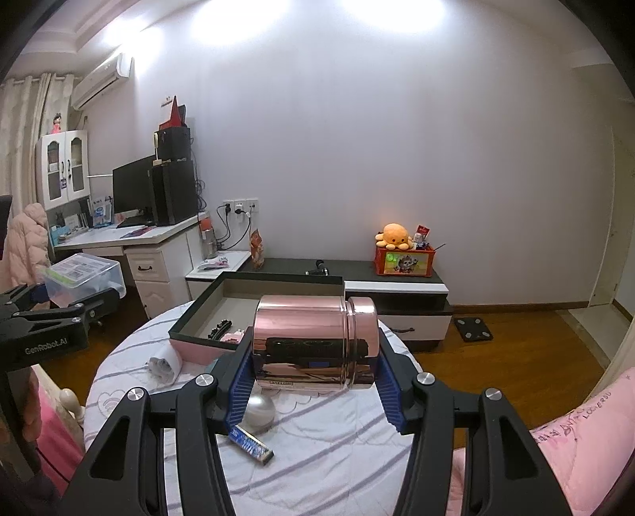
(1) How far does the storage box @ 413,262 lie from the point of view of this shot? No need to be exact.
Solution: 128 cm
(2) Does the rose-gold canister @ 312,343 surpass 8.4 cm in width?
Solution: nope
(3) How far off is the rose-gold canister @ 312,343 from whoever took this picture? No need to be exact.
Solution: 9 cm
